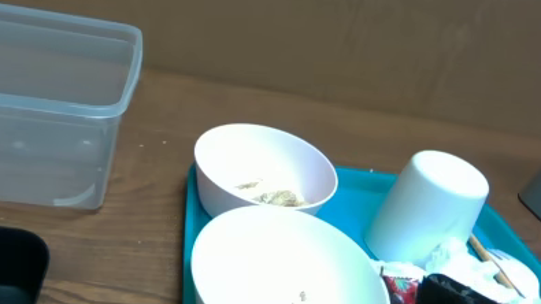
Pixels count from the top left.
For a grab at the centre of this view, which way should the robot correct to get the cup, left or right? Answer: right
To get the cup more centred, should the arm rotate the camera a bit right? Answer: yes
